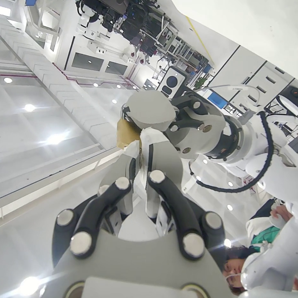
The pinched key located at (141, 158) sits 0.13 metres from the camera.
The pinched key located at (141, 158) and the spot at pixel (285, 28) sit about 0.36 metres from each other.
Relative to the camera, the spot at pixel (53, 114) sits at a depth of 3.63 metres.
